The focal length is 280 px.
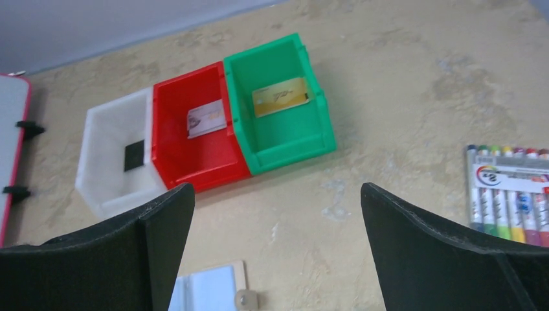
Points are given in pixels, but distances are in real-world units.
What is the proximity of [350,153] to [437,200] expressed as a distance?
0.122 m

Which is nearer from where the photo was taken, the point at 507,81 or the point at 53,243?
the point at 53,243

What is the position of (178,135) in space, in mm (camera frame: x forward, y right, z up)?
(450, -163, 39)

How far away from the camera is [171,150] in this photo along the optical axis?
1.365ft

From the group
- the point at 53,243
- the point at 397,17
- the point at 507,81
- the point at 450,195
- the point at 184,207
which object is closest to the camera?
the point at 53,243

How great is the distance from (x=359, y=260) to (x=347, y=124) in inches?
7.53

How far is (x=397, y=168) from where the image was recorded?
0.368m

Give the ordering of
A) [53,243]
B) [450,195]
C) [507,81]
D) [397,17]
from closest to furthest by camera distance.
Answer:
1. [53,243]
2. [450,195]
3. [507,81]
4. [397,17]

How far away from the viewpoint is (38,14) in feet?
1.970

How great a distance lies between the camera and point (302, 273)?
341 millimetres

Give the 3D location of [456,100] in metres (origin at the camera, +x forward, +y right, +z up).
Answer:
(0.389, 0.246, 0.084)

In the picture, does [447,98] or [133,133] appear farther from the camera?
[133,133]

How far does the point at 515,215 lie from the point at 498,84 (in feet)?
0.624

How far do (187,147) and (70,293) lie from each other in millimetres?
415

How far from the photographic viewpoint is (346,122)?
416mm

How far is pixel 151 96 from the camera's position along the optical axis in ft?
1.416

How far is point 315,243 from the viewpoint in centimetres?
35.2

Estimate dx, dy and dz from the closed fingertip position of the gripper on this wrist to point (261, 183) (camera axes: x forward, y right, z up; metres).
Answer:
(0.258, -0.024, -0.017)

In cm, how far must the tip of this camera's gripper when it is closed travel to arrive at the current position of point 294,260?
22.9

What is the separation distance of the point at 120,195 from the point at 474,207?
1.649 feet

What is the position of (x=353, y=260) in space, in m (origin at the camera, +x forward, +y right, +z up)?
(0.333, 0.088, -0.119)

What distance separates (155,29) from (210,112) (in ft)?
1.065

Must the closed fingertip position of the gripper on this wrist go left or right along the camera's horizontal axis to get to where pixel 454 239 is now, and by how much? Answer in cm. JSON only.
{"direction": "right", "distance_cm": 4.9}

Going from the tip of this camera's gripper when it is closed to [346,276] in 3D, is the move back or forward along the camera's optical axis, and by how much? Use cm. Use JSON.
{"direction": "forward", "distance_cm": 17.8}

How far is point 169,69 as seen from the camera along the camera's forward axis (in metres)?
0.571

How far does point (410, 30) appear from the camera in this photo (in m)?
0.462

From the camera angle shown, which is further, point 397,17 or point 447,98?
point 397,17
